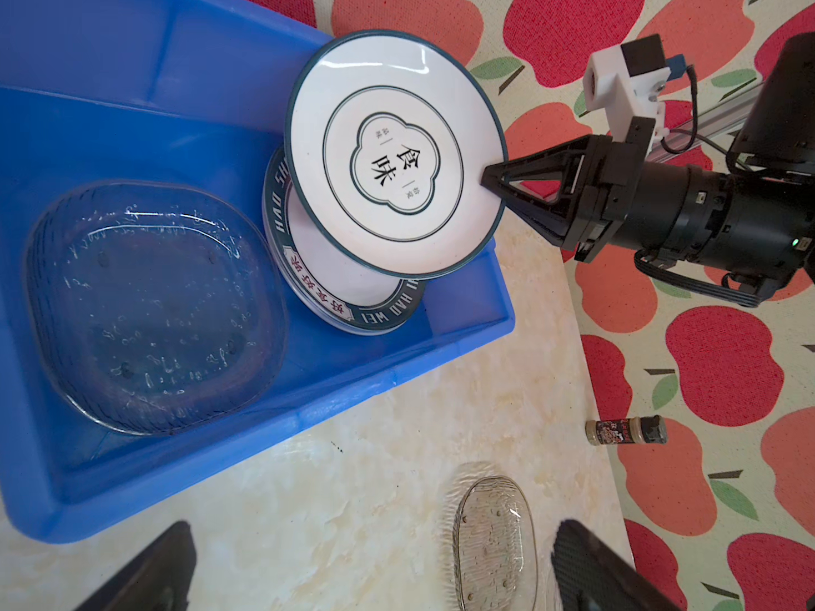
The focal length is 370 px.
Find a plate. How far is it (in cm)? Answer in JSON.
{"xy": [393, 139], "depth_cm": 29.6}
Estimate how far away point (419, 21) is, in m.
0.41
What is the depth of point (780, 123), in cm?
21.1
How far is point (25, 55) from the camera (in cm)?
20.6
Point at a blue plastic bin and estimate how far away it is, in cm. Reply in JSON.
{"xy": [30, 99], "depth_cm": 22.7}
